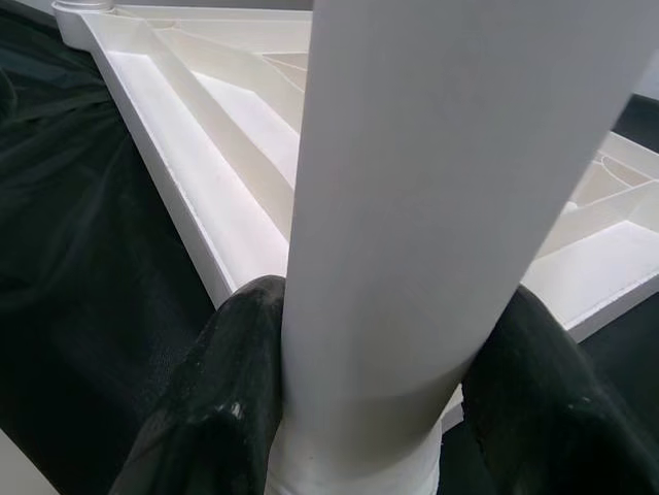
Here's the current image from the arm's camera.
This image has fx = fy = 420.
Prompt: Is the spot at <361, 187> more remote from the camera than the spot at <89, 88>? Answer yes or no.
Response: No.

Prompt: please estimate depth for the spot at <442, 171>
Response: 5.0cm.

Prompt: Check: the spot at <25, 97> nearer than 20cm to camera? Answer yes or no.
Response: No.

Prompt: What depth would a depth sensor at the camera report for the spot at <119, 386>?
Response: 12.3cm.

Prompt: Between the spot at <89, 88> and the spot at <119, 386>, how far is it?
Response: 22.6cm.

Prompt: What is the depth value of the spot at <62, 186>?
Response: 18.9cm.

